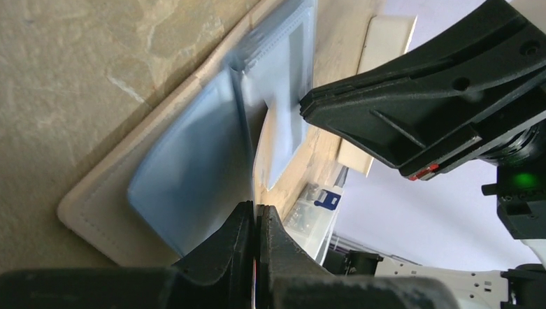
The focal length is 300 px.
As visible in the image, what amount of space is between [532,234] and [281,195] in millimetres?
218

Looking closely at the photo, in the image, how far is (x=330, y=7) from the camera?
0.238m

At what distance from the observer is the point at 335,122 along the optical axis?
0.175m

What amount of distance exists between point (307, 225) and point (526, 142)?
192 mm

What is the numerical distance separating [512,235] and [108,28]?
339mm

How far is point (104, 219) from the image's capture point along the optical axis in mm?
86

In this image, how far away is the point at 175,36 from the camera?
9.4cm

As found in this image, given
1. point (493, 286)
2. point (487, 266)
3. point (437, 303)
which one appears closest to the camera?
point (437, 303)

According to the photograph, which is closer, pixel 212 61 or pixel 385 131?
pixel 212 61

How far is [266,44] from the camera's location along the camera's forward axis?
12.6cm

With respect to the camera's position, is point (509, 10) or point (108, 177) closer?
point (108, 177)

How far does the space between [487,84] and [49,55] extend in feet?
0.589

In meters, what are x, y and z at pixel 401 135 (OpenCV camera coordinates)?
(0.083, -0.012, 0.195)

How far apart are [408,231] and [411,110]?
78.9cm

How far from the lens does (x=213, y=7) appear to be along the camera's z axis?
0.107 meters

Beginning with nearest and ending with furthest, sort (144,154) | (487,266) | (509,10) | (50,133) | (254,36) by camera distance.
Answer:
1. (50,133)
2. (144,154)
3. (254,36)
4. (509,10)
5. (487,266)

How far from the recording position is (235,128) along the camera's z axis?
13.6cm

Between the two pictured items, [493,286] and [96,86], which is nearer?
[96,86]

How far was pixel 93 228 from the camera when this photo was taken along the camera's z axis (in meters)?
0.083

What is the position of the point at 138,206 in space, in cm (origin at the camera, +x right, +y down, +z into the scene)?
(-4.0, 1.6, 9.0)

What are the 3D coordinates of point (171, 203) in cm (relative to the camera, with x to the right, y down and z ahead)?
(-3.6, 1.7, 10.6)

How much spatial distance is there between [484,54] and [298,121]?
10.5cm

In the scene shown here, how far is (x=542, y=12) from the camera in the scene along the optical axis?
0.163m
